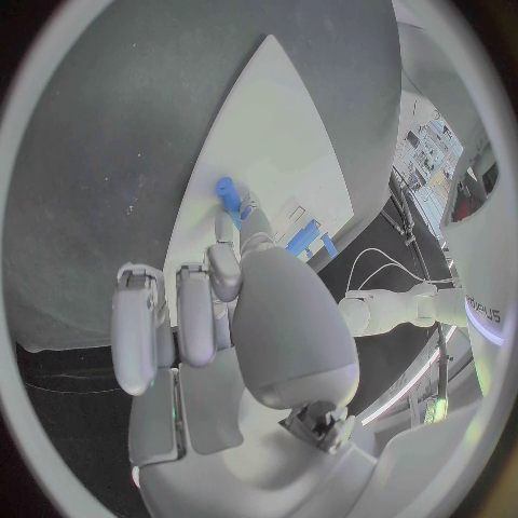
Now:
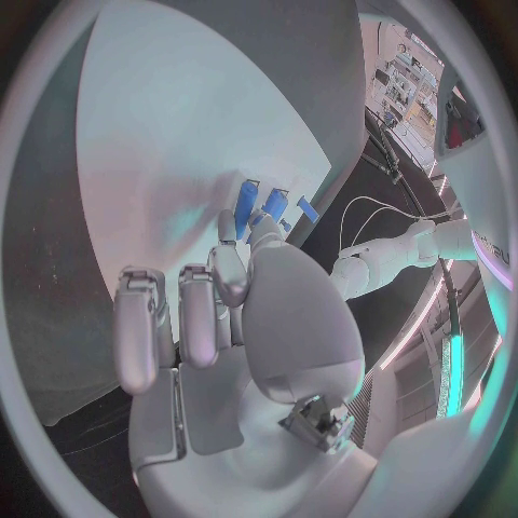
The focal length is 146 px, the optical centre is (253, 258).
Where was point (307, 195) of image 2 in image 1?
[329, 233]
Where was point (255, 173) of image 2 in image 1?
[302, 202]
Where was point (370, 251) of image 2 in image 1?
[374, 299]
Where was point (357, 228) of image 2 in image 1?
[366, 276]
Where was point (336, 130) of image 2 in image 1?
[364, 185]
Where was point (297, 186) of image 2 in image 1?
[325, 222]
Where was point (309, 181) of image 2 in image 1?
[334, 221]
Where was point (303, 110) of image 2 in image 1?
[345, 166]
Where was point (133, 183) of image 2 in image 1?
[234, 173]
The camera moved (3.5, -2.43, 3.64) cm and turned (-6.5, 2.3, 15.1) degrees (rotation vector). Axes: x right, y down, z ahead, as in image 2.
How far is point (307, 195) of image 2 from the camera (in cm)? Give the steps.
Match in image 1: (329, 233)
Lens distortion: too large to triangulate
Depth by eye ≈ 28.3 cm
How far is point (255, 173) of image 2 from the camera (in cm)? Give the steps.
Match in image 1: (302, 202)
Lens distortion: too large to triangulate
Depth by eye ≈ 13.4 cm
